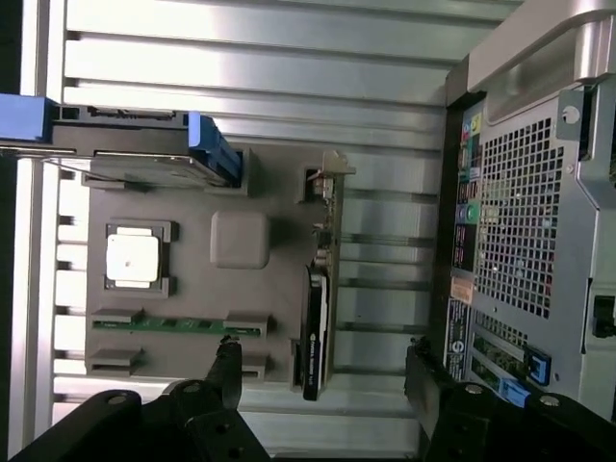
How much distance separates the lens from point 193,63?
0.33 meters

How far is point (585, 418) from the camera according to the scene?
0.09 m

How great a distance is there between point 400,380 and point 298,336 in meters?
0.10

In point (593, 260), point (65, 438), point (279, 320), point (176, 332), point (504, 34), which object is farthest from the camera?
point (279, 320)

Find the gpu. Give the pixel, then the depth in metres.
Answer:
[316, 327], 0.258 metres

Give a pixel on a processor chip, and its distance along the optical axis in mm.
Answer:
(132, 259), 310 mm

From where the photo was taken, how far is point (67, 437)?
0.249 feet

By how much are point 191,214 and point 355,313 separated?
169 millimetres

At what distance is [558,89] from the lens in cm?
20.0

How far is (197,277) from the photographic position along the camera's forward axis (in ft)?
1.08

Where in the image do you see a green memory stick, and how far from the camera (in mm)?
[178,325], 313 mm

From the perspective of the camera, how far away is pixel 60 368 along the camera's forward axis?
13.17 inches

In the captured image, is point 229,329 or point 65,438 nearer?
point 65,438

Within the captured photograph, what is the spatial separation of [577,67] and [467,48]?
172mm

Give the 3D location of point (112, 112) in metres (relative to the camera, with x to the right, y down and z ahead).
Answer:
(-0.090, -0.057, 0.174)

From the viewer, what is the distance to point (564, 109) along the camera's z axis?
18.3 centimetres

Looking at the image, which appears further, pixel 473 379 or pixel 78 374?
pixel 78 374

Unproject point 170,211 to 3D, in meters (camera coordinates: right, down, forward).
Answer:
(-0.116, -0.021, 0.323)

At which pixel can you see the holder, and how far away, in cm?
[278,278], 33.3 cm

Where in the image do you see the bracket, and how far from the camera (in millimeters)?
[333, 189], 252 millimeters

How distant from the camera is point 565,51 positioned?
19.8 cm

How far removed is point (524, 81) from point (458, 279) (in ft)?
0.50
